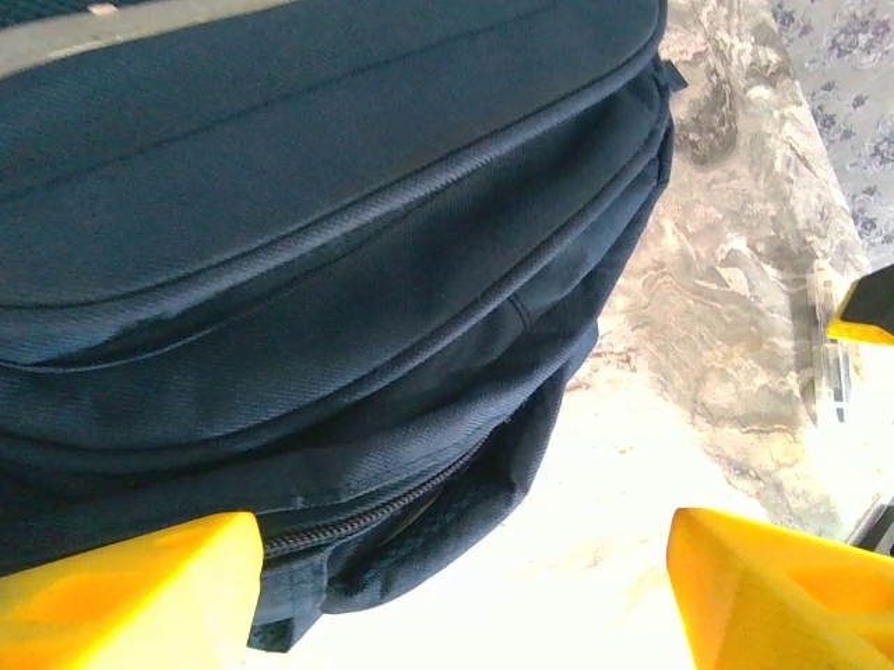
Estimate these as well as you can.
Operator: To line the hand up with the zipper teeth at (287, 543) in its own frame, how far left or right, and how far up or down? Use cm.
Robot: You'd move 4.1cm to the left and 2.7cm down.
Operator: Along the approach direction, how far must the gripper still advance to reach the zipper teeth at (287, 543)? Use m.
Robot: 0.025m from the fingertips.
